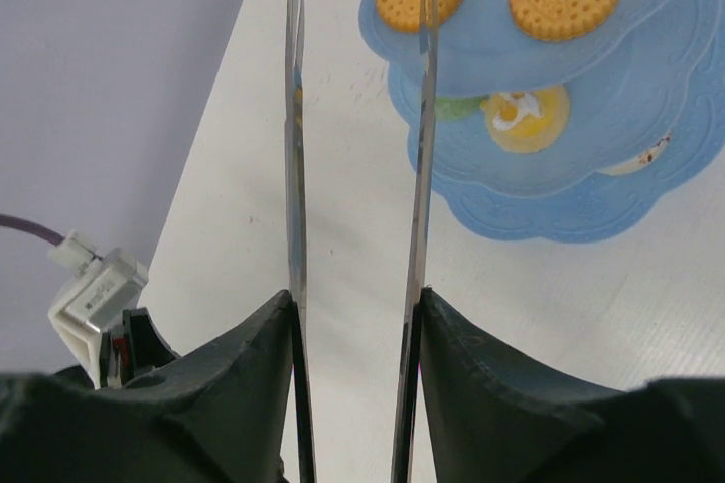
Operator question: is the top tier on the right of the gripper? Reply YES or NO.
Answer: YES
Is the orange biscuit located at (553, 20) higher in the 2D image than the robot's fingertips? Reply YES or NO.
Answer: YES
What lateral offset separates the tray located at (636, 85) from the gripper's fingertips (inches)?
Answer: 6.8 inches right
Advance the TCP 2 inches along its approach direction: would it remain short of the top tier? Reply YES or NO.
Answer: YES
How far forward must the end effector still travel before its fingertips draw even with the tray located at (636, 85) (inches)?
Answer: 6.5 inches
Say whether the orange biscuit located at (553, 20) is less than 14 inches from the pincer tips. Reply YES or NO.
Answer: YES
